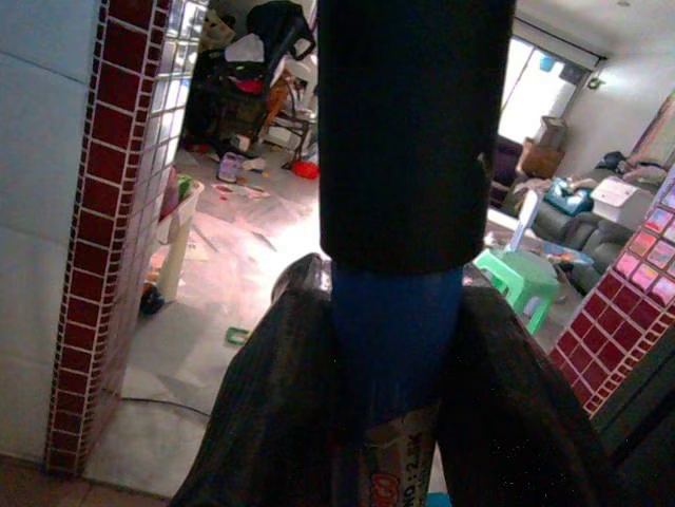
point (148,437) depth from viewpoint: 88.4 centimetres
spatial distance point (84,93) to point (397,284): 53.9 centimetres
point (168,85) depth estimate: 53.2 centimetres
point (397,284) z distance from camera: 6.0 centimetres
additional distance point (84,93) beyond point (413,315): 41.5 centimetres
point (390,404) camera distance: 7.0 centimetres
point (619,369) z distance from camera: 71.3 centimetres
